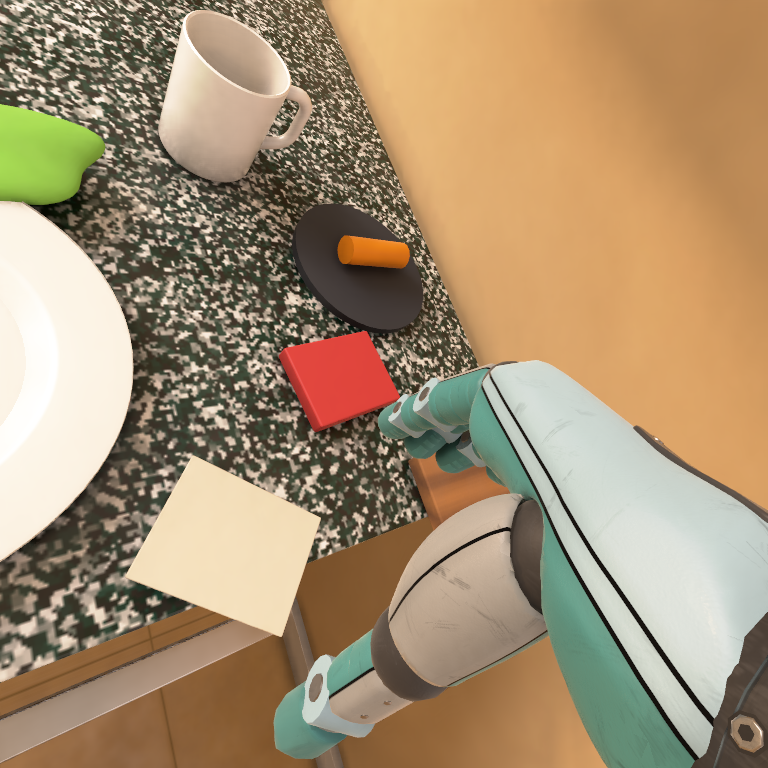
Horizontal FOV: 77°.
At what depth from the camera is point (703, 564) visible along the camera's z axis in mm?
66

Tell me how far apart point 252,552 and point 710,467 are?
16.81 inches

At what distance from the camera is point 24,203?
0.302 m

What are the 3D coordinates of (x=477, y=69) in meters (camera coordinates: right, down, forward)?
(0.121, -0.405, 0.616)

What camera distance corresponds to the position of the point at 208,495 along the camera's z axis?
307 mm

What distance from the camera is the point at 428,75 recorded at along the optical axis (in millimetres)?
679

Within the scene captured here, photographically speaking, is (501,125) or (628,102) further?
(501,125)

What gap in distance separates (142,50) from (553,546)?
0.554m

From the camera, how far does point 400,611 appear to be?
108 millimetres

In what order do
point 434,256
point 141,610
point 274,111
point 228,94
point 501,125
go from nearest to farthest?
point 141,610
point 228,94
point 274,111
point 501,125
point 434,256

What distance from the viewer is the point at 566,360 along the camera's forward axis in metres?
0.561

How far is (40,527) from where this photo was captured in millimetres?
239

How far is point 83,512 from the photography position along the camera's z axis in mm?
267

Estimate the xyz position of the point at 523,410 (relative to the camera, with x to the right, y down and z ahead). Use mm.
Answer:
(33, 6, 114)

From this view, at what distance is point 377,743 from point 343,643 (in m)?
0.188

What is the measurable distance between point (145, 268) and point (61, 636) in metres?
0.240

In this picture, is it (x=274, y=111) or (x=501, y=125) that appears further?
(x=501, y=125)

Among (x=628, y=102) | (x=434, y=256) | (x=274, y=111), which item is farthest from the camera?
(x=434, y=256)

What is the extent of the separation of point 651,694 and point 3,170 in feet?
1.300

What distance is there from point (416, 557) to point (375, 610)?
2.887 feet

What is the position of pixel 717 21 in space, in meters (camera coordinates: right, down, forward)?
(0.295, -0.321, 0.423)

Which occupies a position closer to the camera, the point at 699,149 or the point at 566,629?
the point at 566,629

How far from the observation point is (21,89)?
0.356 meters
